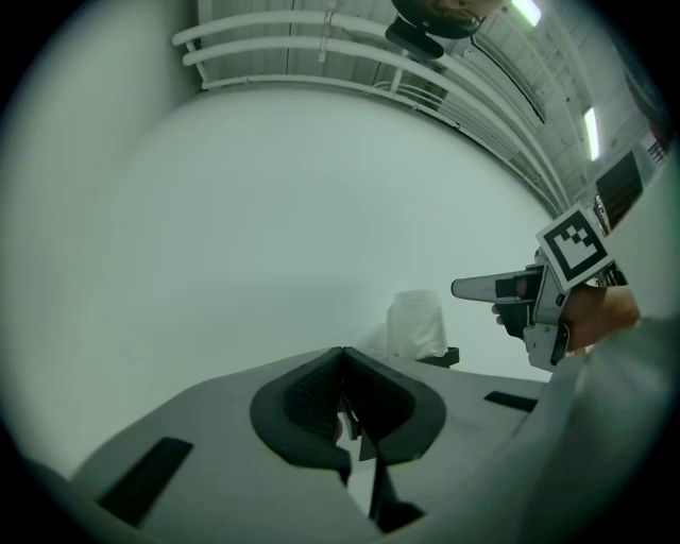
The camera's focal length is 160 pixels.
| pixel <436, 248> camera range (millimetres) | 374 |
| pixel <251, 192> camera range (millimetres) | 324 |
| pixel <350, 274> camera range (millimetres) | 302 |
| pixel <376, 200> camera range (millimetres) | 386 |
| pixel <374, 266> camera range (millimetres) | 319 |
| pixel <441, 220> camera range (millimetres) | 418 |
